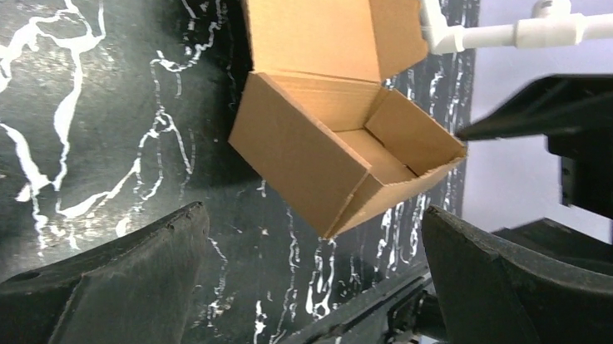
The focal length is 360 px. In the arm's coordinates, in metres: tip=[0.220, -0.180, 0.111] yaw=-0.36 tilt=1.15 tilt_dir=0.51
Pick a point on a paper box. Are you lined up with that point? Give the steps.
Paper box: at (342, 144)
Going straight down, the gripper lands at: (174, 188)
Gap right in the picture ≈ 0.036 m
Gap up in the picture ≈ 0.026 m
Picture right, in the arm's axes = (cos(yaw), sin(yaw)) = (cos(-0.36), sin(-0.36)) = (0.936, -0.352)
Picture up, in the arm's axes = (-sin(yaw), cos(yaw)) = (0.352, 0.936)
Move = gap right × picture right + gap up × picture up = 0.036 × (0.936, -0.352) + 0.026 × (0.352, 0.936) = (0.043, 0.012) m
Goal = tip + move = (0.220, -0.180) + (0.043, 0.012) = (0.263, -0.168) m
Length of the move = √(0.043² + 0.012²) = 0.045 m
Lined up (within 0.02 m)? 0.045 ≥ 0.02, so no
